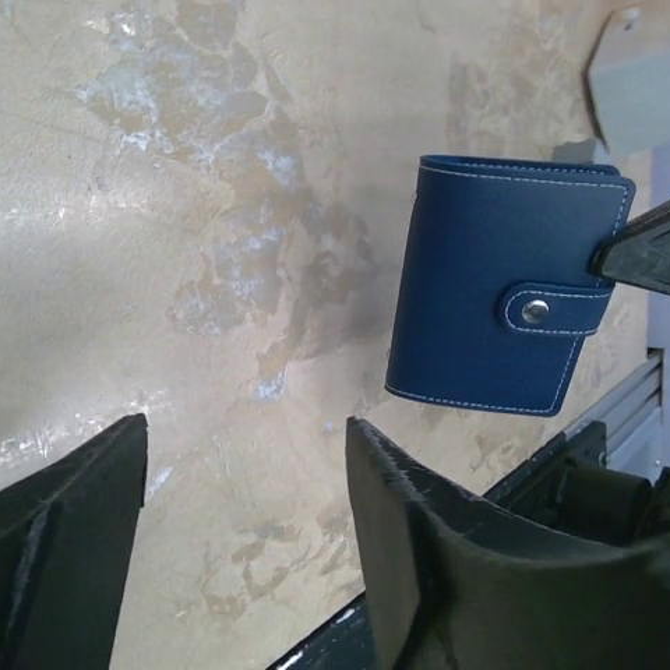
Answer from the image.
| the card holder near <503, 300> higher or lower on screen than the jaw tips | higher |
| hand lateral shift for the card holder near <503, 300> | right by 0.096 metres |
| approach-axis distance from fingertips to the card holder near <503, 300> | 0.068 metres |
